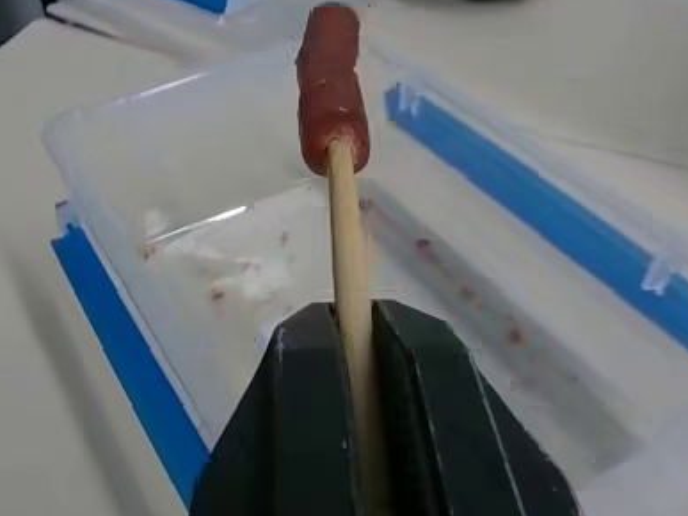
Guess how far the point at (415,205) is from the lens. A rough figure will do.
31cm.
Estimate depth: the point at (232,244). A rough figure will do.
30cm.
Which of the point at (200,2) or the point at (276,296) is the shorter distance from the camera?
The point at (276,296).
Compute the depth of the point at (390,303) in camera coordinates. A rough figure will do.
9cm.
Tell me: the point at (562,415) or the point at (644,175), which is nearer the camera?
The point at (562,415).
